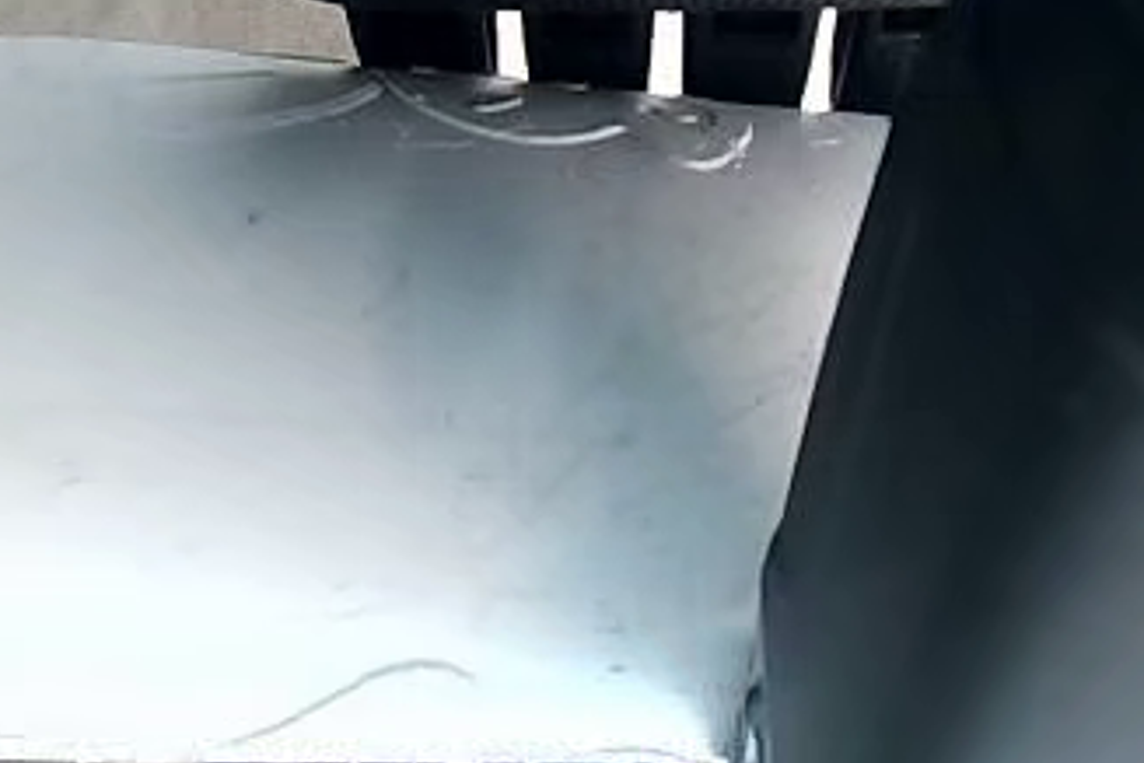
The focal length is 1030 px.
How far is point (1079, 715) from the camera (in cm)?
5.0
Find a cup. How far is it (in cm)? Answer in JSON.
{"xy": [306, 414], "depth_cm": 8.3}
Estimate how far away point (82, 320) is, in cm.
8.5
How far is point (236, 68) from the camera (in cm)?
9.6
